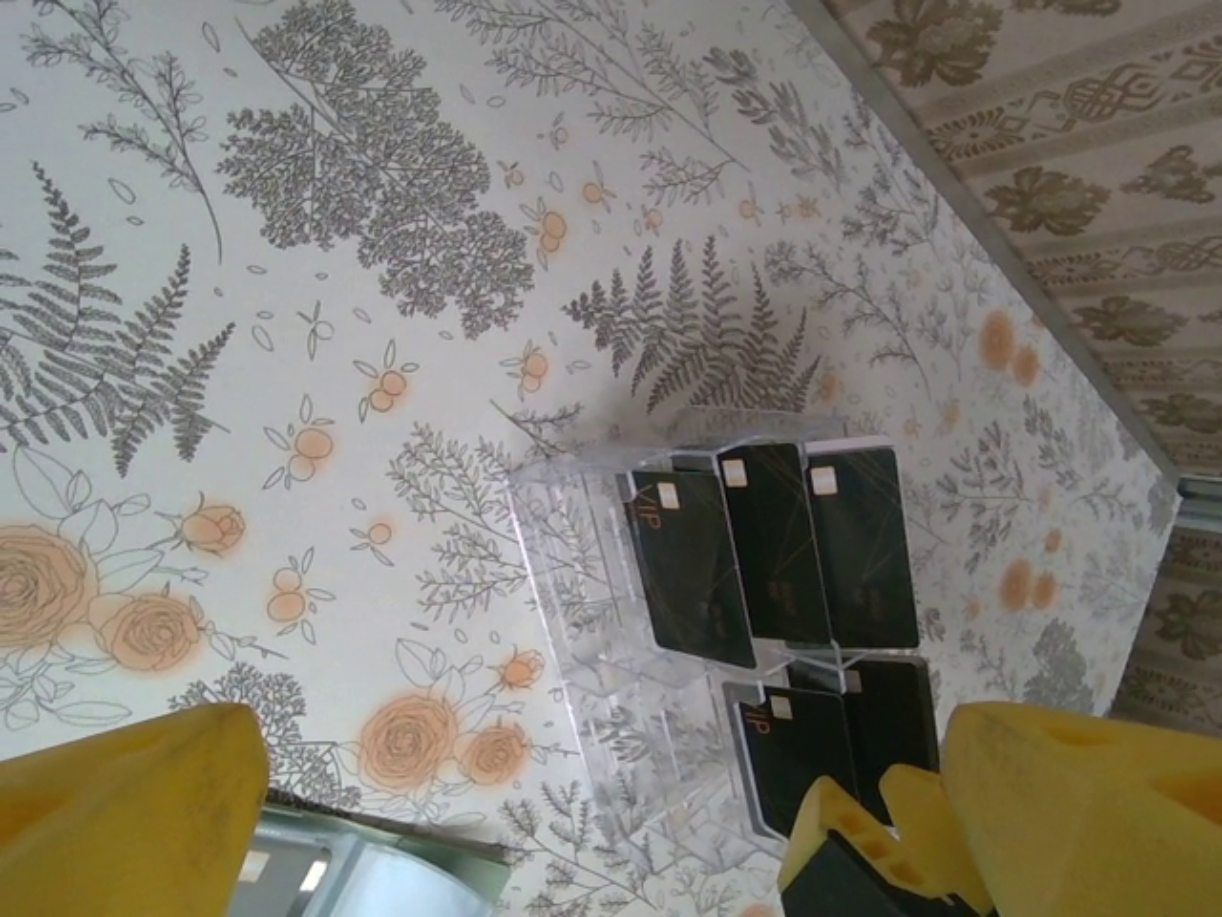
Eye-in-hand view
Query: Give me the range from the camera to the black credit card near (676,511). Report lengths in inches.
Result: About 12.0 inches.
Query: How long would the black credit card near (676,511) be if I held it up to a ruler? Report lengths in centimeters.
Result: About 8.3 centimeters.
